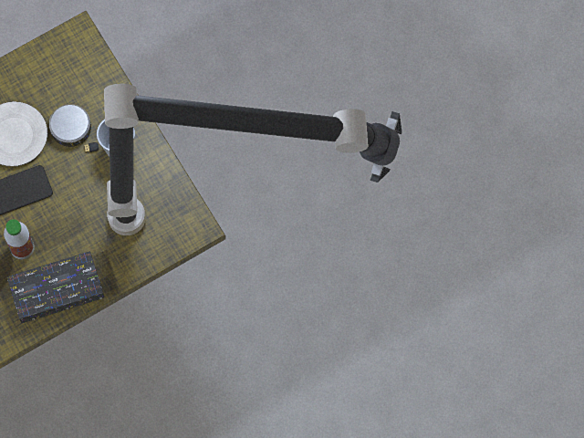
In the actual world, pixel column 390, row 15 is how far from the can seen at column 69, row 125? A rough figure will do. 1.3 meters
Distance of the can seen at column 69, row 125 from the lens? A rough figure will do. 4.5 meters
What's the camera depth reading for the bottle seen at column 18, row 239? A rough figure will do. 4.4 meters
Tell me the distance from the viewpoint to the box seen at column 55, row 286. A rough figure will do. 4.4 meters
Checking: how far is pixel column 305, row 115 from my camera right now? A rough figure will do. 3.9 meters
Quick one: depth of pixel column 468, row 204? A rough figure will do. 5.4 meters
